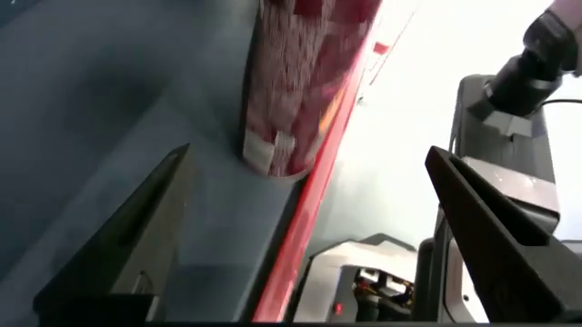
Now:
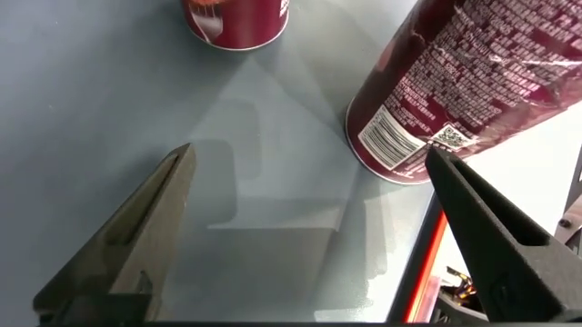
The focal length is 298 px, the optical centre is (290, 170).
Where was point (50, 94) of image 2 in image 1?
[17, 129]
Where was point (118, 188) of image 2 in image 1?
[72, 188]
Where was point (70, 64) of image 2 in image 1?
[33, 107]
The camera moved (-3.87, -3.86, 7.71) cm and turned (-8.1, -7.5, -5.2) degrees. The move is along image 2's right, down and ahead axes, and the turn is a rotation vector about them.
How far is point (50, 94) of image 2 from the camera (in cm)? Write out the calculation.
Same point in image 1: (17, 129)
Lens distortion: small
Corrected for the turn = (17, 129) rotated by (8.1, 7.5, 5.2) degrees = (80, 70)
Disparity in x = 80 - 50 = 30 px
Pixels from centre = 80 - 290 = -210 px
Depth = (focal length * move right - pixels from centre * move ahead) / disparity = (298 * (-3.87) - (-210) * 7.71) / 30 = (-1153.26 - (-1619.1)) / 30 = 465.84 / 30 = 15.5 cm
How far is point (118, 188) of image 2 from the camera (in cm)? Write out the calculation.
Same point in image 1: (72, 188)
Lens distortion: small
Corrected for the turn = (72, 188) rotated by (8.1, 7.5, 5.2) degrees = (127, 129)
Disparity in y = 129 - 188 = -59 px
Pixels from centre = 129 - 170 = -41 px
Depth = (focal length * move down - pixels from centre * move ahead) / disparity = (298 * (-3.86) - (-41) * 7.71) / (-59) = (-1150.28 - (-316.11)) / (-59) = -834.17 / (-59) = 14.1 cm
